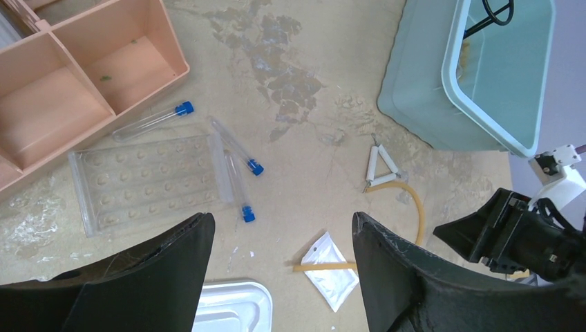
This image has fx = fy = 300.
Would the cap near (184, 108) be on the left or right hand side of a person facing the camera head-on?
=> right
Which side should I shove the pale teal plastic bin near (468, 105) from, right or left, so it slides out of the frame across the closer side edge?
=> left
